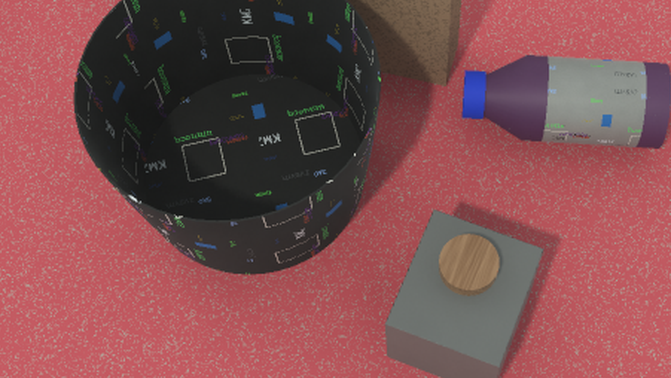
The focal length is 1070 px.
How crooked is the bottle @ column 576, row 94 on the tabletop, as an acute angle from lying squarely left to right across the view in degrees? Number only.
6
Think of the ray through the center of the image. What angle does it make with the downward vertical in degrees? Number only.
26
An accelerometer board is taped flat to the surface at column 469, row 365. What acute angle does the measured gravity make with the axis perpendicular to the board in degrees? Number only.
90
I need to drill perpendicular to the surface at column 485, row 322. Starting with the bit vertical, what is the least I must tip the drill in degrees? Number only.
0
